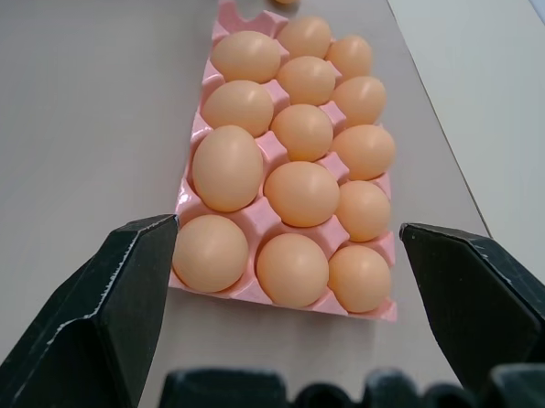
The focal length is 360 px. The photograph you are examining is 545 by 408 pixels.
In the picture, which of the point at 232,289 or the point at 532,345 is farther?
the point at 232,289

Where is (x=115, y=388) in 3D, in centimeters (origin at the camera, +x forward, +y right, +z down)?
(6.3, -2.8, 3.3)

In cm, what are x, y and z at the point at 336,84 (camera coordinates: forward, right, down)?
(28.6, 5.0, -9.4)

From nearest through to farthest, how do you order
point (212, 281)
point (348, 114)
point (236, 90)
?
point (212, 281)
point (236, 90)
point (348, 114)

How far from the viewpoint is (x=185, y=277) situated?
0.560 ft

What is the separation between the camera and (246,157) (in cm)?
19.3

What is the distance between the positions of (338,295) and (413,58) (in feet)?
1.012

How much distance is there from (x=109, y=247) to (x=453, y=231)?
0.244ft

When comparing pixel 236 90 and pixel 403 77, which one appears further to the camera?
pixel 403 77

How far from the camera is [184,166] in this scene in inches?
9.24

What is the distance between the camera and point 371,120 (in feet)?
0.890

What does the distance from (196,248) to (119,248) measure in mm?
104

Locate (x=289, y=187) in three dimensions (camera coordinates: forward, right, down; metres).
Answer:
(0.205, 0.010, -0.010)

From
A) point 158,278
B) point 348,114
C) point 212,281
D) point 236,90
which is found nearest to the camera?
point 158,278

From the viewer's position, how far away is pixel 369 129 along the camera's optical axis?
0.250 m

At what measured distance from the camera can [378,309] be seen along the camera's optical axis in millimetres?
212

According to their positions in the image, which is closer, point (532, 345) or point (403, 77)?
point (532, 345)

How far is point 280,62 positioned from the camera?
0.874 feet

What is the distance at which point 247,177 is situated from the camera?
192 millimetres

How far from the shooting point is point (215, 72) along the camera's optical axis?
0.762ft

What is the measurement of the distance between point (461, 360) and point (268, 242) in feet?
0.421

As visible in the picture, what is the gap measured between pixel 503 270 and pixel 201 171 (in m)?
0.149

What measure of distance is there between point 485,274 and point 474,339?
1.5cm
